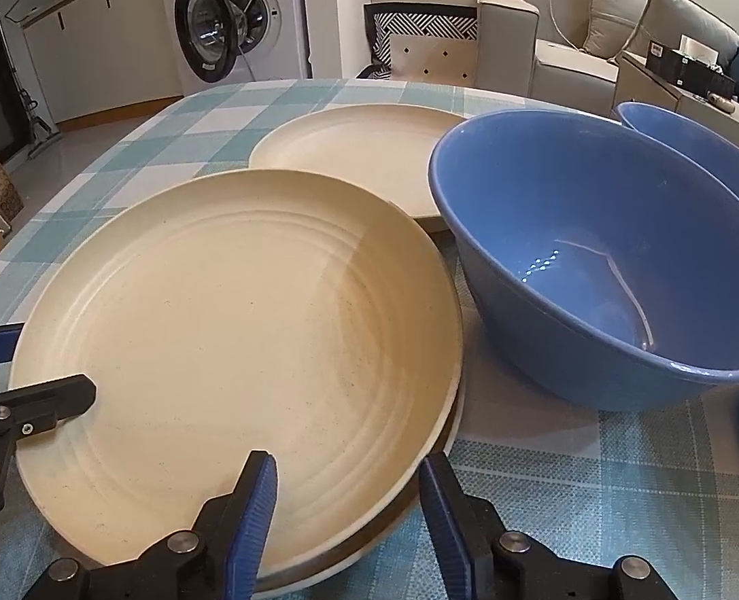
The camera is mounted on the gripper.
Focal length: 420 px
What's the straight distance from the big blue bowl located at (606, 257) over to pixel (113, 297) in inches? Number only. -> 10.4
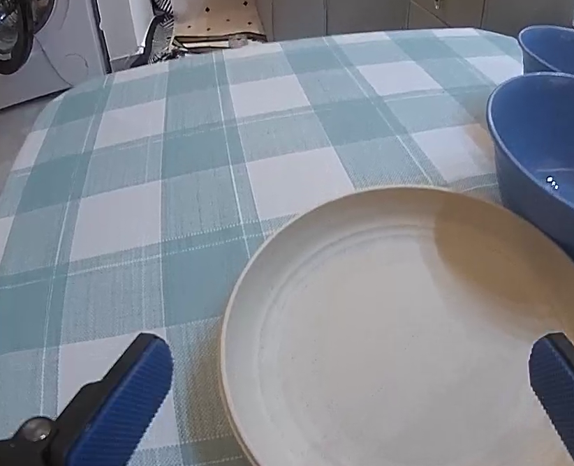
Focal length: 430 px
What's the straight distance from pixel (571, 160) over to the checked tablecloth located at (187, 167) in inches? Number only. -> 12.6
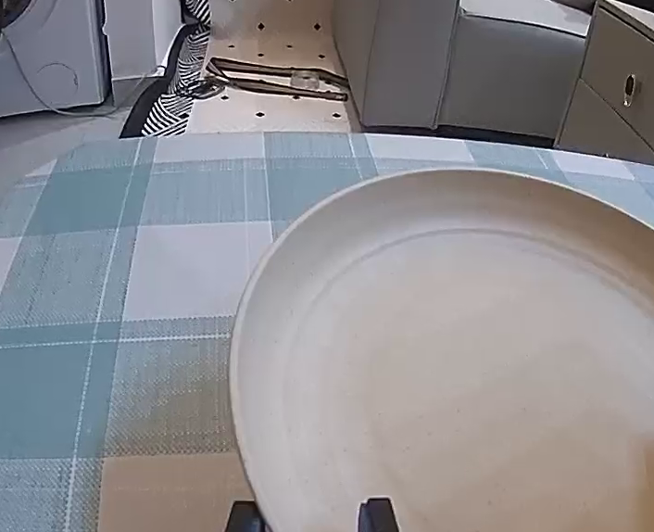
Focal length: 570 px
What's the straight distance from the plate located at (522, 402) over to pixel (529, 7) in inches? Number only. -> 55.4
